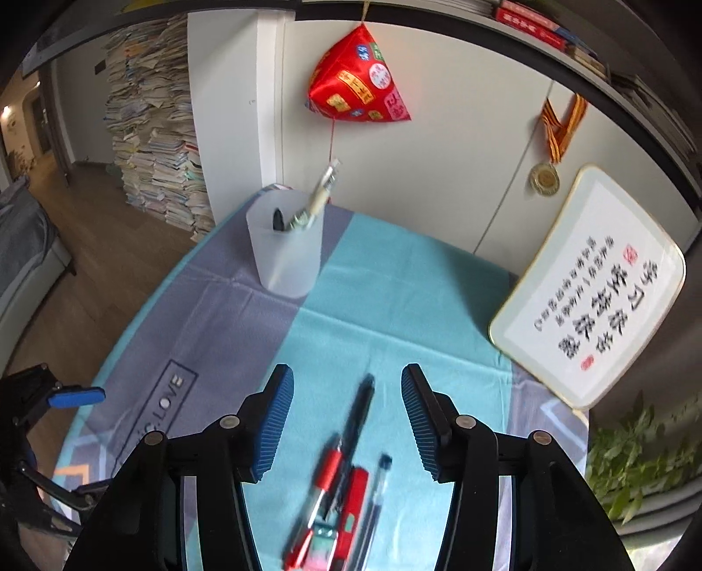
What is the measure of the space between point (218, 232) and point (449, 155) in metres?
0.437

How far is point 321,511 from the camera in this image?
0.558 ft

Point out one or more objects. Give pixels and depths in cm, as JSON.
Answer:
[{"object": "frosted cup", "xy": [285, 251], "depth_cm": 23.6}, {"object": "blue-and-grey tablecloth", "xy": [395, 286], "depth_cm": 32.0}, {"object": "black pen", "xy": [360, 413], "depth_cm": 22.5}]

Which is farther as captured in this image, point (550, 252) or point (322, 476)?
point (550, 252)

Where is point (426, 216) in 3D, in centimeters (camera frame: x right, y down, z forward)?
(17.6, -19.0, 57.7)

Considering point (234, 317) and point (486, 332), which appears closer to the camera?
point (234, 317)

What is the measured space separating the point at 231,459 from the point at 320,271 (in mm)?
270

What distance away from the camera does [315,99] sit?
0.999 feet

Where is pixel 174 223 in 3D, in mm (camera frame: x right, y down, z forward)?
(-847, -370, 1080)

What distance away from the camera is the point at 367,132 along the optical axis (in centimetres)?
47.7

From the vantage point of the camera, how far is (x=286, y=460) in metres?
0.196

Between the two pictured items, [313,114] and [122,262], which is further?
[122,262]

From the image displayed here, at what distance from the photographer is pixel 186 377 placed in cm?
22.4

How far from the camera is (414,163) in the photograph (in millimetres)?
492

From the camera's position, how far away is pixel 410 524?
16.9cm

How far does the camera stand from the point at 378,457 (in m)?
0.206

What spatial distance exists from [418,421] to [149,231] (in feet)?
4.798

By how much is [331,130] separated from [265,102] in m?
0.166
